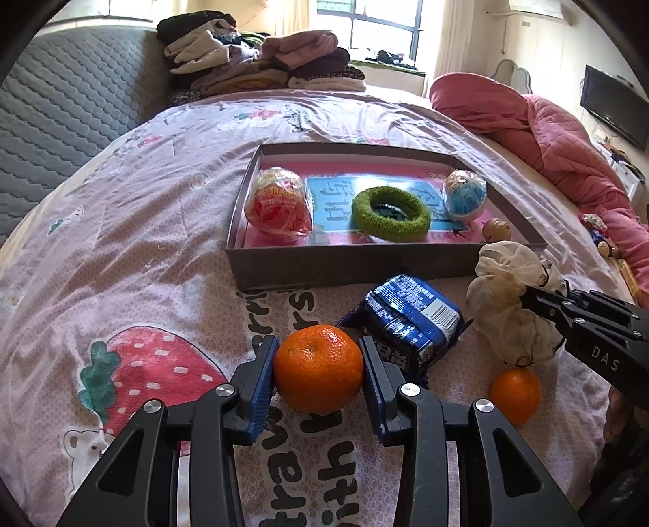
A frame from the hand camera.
Q1. Depth to the surface at (166, 397), please.
a: 7 centimetres
b: 4 centimetres
c: 11 centimetres
A1. c

Q2. Tell me the distance from the viewpoint to the surface at (224, 347).
a: 14 centimetres
b: 8 centimetres
A2. a

Q3. What distance is there between the surface at (350, 374) and the surface at (390, 193)?
a: 33 centimetres
b: 19 centimetres
A3. b

Q4. Would the surface at (350, 374) be farther from the viewpoint than the surface at (227, 373)?
a: No
b: Yes
A4. a

Q5. How far do you reckon the surface at (374, 295) is from the surface at (273, 199)?
a: 16 centimetres
b: 10 centimetres
c: 6 centimetres
d: 26 centimetres
A5. b

Q6. From where the camera is, is the surface at (273, 199) the more distant one compared to the surface at (390, 193)?
a: Yes
b: No
A6. b

